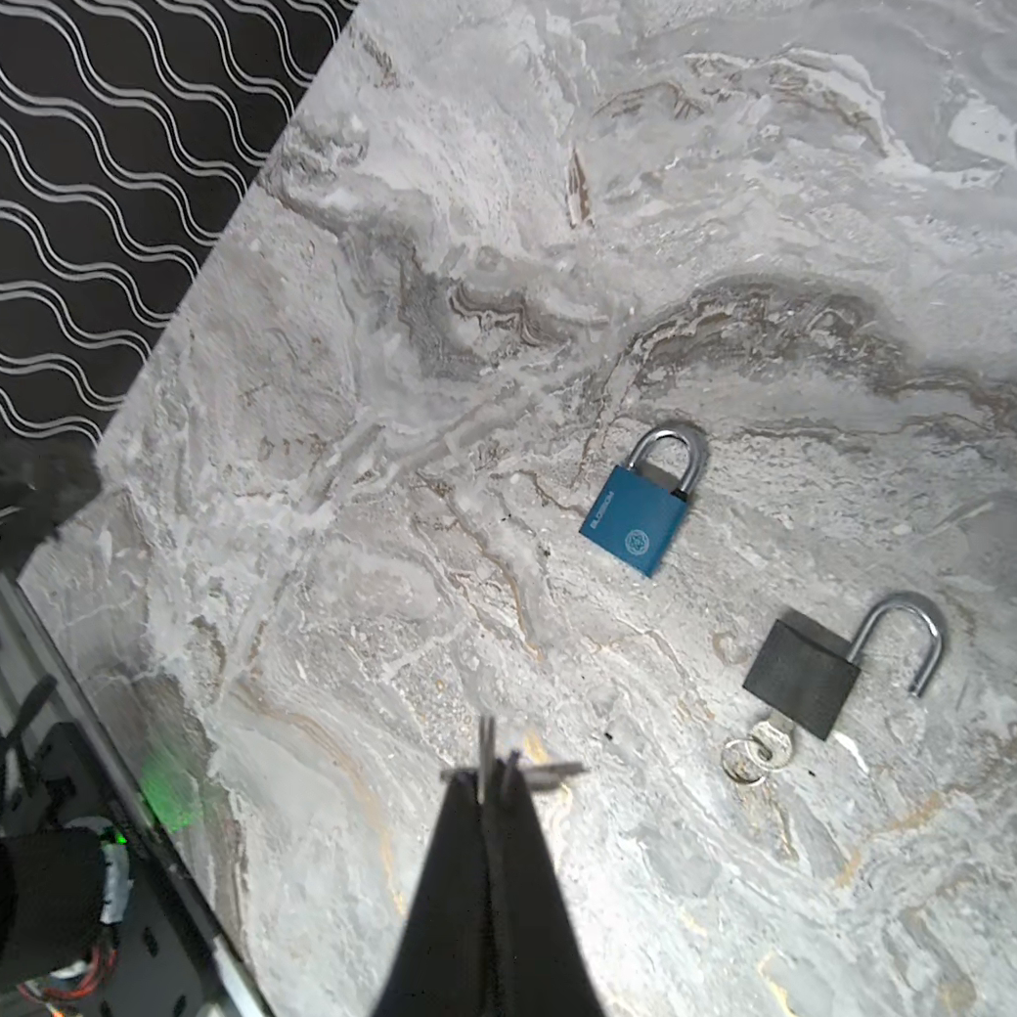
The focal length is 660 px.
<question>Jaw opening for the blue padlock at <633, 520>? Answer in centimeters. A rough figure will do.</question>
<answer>4</answer>
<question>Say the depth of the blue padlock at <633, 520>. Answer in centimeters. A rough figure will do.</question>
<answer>28</answer>
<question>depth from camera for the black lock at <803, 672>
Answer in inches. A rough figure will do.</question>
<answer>9</answer>
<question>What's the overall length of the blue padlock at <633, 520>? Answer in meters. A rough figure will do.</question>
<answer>0.06</answer>
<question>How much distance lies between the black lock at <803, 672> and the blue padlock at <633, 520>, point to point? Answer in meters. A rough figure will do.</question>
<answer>0.08</answer>
